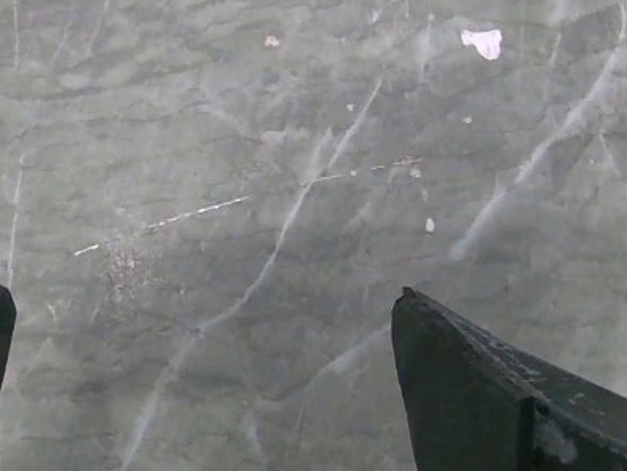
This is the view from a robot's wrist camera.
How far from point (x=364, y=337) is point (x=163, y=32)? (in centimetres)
11.4 centimetres.
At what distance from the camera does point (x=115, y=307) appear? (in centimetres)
18.2 centimetres.
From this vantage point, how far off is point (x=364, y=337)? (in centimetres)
18.1 centimetres.
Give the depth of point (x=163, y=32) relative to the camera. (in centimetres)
21.3 centimetres.
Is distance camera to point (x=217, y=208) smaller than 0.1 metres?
Nope.
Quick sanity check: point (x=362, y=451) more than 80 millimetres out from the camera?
Yep.
